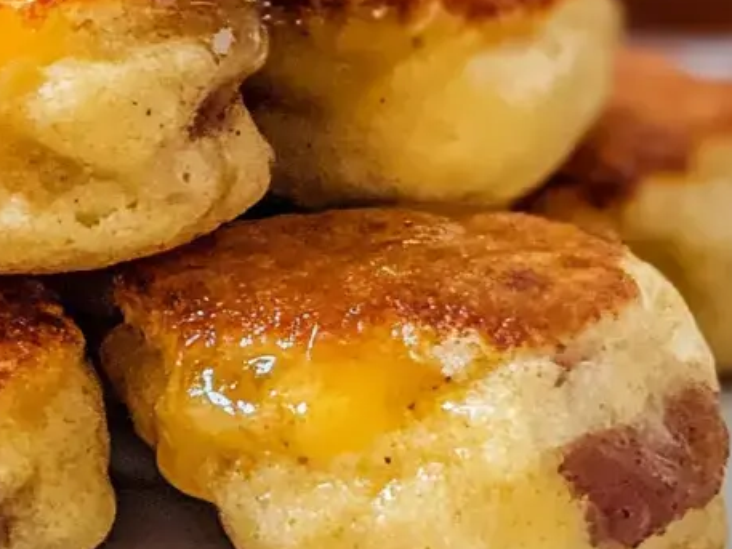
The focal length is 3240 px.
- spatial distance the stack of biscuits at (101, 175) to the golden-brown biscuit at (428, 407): 36 millimeters.
